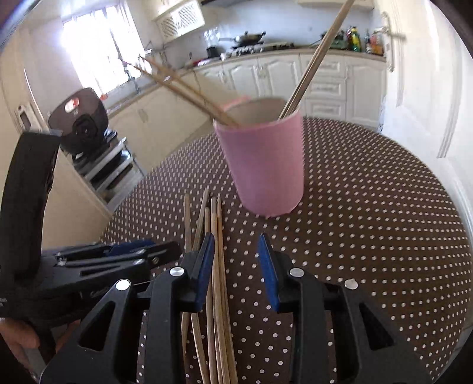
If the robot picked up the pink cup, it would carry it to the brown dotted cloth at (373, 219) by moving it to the right in the frame.
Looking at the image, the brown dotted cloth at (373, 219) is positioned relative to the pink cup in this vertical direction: down.
